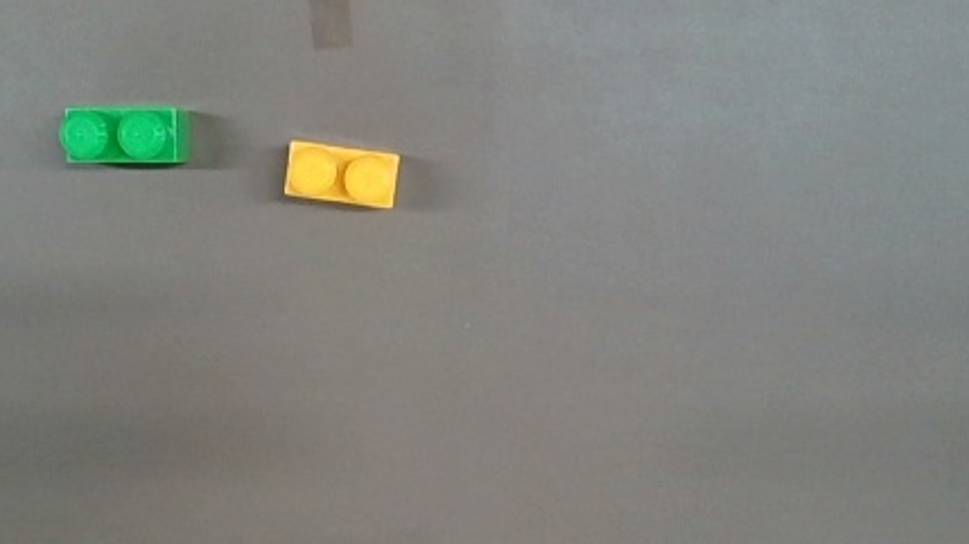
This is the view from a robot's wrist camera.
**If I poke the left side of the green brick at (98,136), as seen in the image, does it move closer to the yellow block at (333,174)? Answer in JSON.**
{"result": "yes"}

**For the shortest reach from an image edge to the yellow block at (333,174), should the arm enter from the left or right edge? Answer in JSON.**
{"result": "left"}

